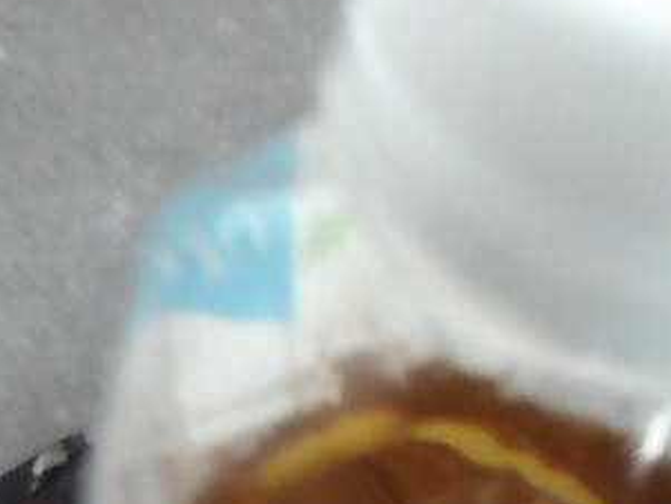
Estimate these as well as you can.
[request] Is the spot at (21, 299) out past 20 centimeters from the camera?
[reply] Yes.
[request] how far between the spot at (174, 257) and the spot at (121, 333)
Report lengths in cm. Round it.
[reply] I get 3 centimeters.
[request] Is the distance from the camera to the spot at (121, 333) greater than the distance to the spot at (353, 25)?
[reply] No.
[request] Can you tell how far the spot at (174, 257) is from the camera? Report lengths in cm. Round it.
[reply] It's about 30 centimeters away.
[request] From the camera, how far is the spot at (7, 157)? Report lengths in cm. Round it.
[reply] 32 centimeters from the camera.
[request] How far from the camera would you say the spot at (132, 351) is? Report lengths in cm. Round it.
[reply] It's 27 centimeters away.
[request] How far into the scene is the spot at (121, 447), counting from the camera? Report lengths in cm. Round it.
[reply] Roughly 25 centimeters from the viewpoint.
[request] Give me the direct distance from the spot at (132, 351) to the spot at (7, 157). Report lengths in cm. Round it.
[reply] Looks like 8 centimeters.
